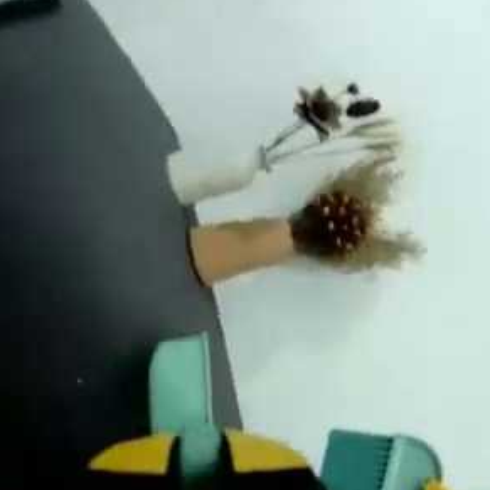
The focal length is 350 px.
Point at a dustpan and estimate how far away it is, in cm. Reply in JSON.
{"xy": [371, 472], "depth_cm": 23.1}
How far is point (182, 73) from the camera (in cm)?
65.0
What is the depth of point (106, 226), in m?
0.218
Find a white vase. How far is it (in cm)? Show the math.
Position in the image: (202, 175)
Endpoints: (212, 152), (225, 194)
Span in the image = √((225 - 212)² + (194 - 152)²) = 44 px
Actual span ≈ 6.0 cm
Distance from the camera = focal length × actual span / span in the image = 350 × 6.0 / 44 = 47.7 cm
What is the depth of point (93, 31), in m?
0.259
